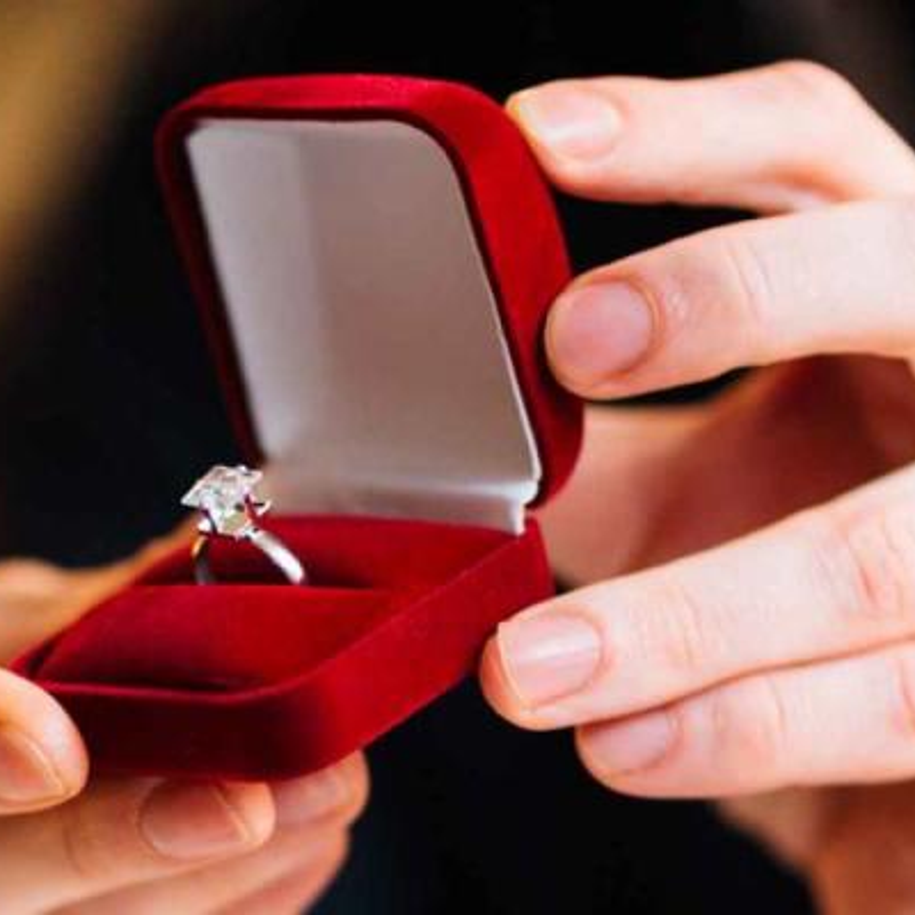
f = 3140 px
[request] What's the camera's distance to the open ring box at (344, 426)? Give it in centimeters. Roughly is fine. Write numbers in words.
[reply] thirty-eight centimetres
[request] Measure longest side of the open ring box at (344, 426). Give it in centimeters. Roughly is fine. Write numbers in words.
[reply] eight centimetres
